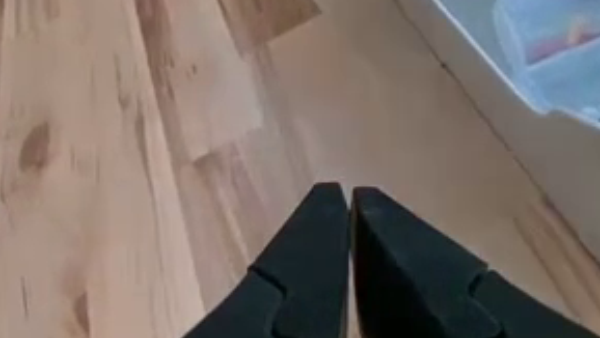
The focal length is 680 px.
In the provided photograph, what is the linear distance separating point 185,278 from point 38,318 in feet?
0.202

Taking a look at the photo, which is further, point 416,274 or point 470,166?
point 470,166

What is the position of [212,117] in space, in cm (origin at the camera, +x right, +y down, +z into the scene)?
(-3.8, -2.3, 29.2)

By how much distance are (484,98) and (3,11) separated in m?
0.331

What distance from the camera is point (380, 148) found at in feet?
0.823

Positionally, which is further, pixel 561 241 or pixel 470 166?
pixel 470 166

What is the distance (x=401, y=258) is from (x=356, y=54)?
214 millimetres

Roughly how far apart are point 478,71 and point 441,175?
0.156ft

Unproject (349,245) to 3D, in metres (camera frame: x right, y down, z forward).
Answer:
(0.006, 0.009, 0.087)

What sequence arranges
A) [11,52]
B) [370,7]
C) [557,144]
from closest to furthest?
[557,144] → [370,7] → [11,52]

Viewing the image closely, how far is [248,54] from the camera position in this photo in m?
0.310

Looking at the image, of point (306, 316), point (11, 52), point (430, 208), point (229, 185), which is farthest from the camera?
point (11, 52)

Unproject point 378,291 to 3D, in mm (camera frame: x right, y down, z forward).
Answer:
(10, 15, 84)

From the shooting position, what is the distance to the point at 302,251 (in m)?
0.081

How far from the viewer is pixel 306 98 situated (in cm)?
28.0

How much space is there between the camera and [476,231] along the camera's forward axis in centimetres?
21.9

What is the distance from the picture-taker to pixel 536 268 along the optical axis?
20.6cm

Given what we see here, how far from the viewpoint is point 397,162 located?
0.802 feet

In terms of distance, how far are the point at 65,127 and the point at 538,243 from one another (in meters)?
0.223

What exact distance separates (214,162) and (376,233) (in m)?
0.195

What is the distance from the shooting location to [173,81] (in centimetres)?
31.7

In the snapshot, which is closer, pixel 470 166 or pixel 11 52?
pixel 470 166

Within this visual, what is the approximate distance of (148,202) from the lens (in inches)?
10.83
